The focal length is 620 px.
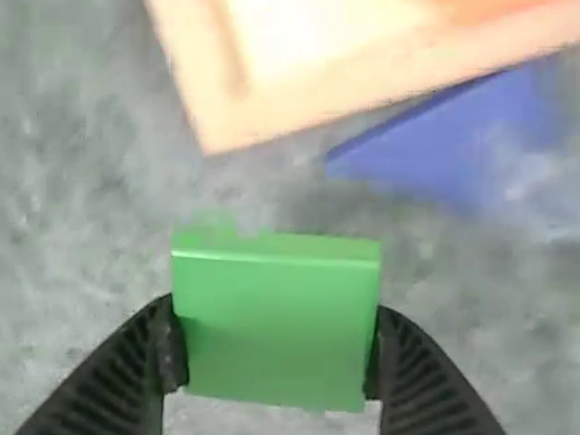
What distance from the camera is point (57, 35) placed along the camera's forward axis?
0.442 feet

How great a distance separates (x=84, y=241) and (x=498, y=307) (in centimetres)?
10.7

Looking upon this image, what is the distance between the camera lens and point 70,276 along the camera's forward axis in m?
0.16

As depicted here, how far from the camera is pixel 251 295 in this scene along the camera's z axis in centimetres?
11.8

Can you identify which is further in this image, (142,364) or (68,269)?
(68,269)

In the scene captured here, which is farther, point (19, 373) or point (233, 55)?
point (19, 373)

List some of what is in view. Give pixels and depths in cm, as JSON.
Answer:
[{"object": "square block", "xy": [274, 309], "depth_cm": 11.9}]

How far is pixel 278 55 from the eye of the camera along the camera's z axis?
0.13m

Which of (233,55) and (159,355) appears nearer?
(159,355)

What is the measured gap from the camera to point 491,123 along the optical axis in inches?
5.40

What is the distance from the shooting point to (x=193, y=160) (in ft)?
0.48

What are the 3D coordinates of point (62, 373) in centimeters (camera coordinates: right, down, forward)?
(-6.2, 4.3, 16.9)

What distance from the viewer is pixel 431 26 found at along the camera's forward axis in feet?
0.42

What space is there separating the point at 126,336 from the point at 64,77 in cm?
6.2

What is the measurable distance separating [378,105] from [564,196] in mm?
52

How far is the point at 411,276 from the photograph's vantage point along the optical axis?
0.16m

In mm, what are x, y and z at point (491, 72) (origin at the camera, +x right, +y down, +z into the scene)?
(43, -31, 134)
